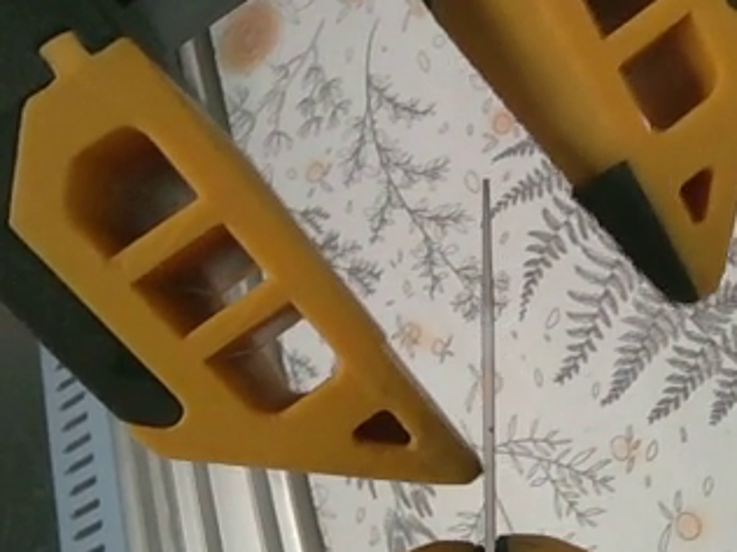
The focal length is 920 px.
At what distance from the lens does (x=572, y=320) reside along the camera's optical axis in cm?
33.2

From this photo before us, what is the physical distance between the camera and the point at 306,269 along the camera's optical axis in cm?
9.6

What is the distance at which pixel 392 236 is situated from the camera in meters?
0.388

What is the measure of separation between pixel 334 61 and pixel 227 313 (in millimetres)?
354

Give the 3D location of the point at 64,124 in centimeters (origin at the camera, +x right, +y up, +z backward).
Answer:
(-2.8, 1.4, -9.0)

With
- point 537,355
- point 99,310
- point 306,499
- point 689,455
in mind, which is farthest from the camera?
point 306,499

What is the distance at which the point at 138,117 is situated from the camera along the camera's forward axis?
0.090m

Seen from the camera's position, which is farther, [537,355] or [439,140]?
[439,140]

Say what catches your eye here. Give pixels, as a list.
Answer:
- credit card (490, 373)

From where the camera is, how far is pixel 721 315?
301mm

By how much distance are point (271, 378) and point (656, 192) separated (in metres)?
0.051

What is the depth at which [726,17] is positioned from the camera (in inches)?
3.89

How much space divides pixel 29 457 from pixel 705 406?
333 mm

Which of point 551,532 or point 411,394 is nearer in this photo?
point 411,394

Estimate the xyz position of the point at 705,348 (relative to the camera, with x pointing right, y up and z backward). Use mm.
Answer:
(114, -25, -301)

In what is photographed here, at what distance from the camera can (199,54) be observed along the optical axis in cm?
49.6

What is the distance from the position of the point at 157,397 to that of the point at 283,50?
380mm

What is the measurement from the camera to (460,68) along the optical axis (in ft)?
1.289
